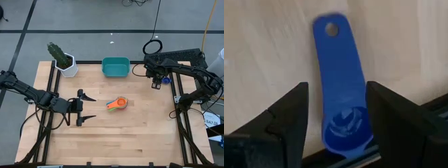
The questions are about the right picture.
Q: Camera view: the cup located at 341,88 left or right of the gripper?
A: right
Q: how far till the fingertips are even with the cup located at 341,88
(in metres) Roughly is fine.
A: 0.06 m
